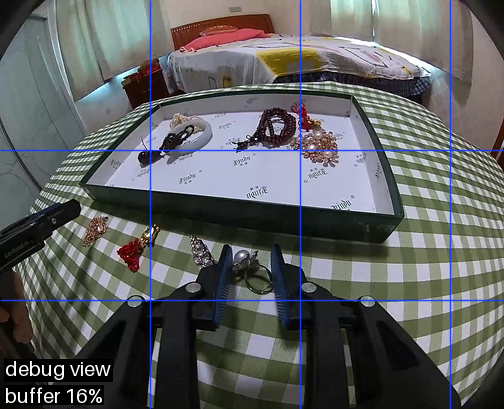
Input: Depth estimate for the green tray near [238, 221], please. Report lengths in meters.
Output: 0.139 m
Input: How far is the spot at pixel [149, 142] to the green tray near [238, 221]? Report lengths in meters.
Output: 0.231 m
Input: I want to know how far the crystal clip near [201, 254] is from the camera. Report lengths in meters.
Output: 0.128 m
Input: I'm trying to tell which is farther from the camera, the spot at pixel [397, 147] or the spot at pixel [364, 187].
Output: the spot at pixel [397, 147]
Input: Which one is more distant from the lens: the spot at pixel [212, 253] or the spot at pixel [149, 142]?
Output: the spot at pixel [149, 142]
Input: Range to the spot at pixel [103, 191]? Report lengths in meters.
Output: 0.164 m
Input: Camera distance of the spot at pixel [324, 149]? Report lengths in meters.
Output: 0.185 m
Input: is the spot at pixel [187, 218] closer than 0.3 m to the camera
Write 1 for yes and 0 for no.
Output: 1
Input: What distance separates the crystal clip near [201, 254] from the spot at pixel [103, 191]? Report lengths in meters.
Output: 0.138 m
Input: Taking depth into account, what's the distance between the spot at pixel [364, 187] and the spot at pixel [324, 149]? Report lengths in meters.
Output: 0.058 m
